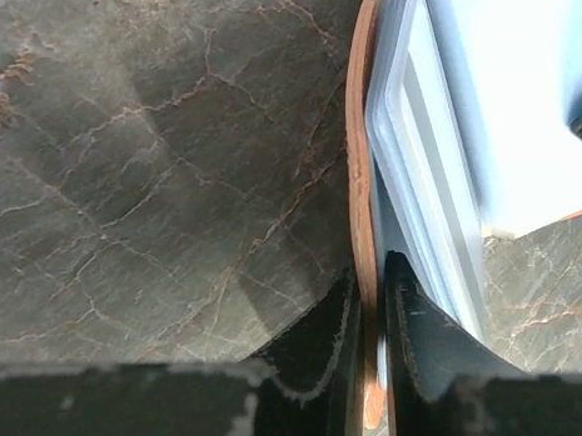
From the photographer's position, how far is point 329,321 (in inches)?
3.74

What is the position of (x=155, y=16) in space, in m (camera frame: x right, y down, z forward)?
(-0.027, -0.041, 0.113)

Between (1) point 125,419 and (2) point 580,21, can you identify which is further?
(2) point 580,21

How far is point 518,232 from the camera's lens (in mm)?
172

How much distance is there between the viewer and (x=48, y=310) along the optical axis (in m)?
0.13

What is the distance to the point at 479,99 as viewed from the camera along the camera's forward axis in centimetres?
14.0

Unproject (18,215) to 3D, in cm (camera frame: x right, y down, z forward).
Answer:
(-5.2, -0.1, 11.5)

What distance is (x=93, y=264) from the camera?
127mm

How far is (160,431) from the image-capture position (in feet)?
0.11

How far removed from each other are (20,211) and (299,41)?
0.229 feet

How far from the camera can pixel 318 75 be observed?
136mm

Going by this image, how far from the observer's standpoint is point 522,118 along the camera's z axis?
0.471 ft

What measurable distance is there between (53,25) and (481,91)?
100mm

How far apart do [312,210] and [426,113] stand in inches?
1.84

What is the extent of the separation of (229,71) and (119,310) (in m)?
0.06

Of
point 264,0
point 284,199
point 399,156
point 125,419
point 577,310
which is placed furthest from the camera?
point 577,310

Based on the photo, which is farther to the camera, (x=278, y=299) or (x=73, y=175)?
(x=278, y=299)

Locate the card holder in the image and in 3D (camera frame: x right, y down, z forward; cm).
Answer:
(543, 70), at (6.8, -4.0, 13.5)
